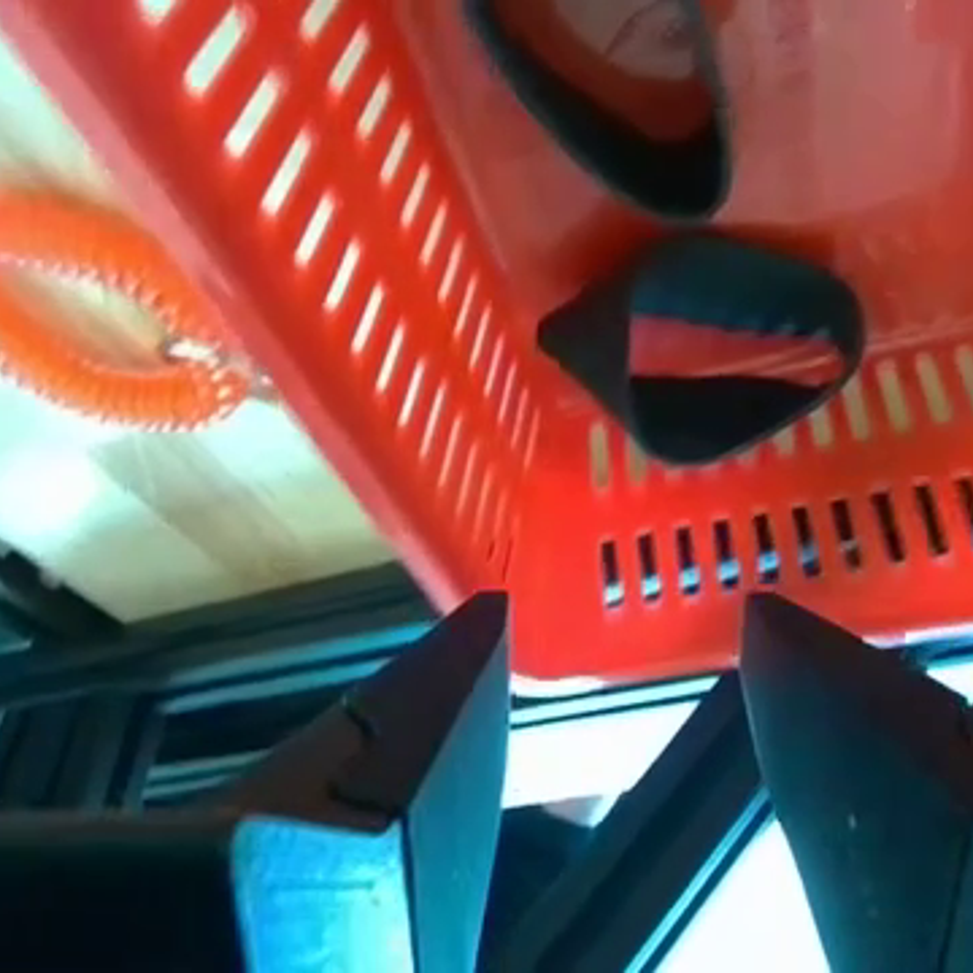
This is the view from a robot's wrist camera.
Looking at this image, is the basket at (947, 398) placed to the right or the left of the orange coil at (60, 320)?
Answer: Right.
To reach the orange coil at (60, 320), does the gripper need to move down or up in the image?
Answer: Up.
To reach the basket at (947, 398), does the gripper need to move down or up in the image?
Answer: Up.
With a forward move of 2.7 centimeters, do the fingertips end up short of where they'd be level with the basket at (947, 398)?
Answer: Yes.
